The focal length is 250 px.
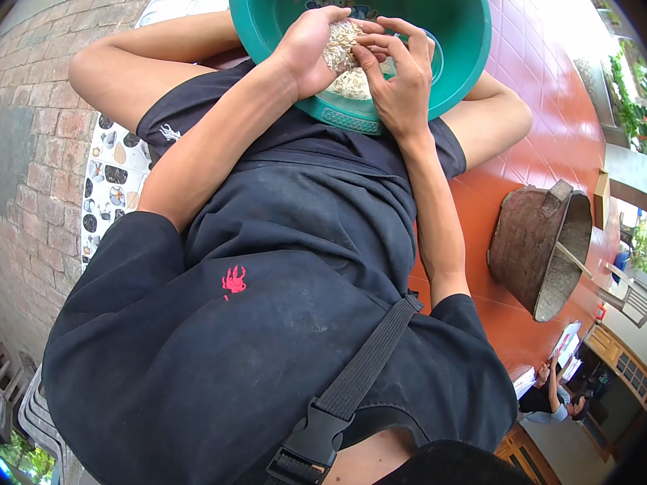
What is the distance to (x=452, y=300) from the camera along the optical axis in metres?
0.300

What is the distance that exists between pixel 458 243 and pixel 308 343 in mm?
278

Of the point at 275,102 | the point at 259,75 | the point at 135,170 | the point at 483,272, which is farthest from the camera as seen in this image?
the point at 483,272

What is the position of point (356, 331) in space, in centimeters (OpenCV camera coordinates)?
(2.7, 7.3, 19.4)

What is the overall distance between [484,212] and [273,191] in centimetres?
53.5

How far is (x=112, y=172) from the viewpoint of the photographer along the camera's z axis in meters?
0.444

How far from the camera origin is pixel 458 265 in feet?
1.121

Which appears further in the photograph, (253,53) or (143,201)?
(143,201)

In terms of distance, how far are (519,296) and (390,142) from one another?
51.8 centimetres

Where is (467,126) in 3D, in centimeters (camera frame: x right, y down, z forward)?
(23.3, -18.4, 31.8)

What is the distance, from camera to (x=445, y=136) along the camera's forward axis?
0.319 metres

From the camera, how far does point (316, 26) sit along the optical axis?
0.162m

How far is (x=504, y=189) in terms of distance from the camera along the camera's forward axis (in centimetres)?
51.6

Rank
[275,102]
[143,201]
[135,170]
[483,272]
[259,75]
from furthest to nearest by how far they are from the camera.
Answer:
[483,272], [135,170], [143,201], [275,102], [259,75]

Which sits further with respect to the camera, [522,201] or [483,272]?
[483,272]

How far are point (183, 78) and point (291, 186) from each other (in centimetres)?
21.8

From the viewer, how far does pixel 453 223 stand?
0.318 metres

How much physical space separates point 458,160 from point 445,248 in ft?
0.469

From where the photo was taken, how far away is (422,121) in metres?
0.241

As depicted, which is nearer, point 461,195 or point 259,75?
point 259,75

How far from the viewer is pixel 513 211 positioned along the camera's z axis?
0.484 metres

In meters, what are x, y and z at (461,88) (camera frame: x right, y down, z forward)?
(0.200, -0.217, 0.263)

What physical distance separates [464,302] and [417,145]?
214mm
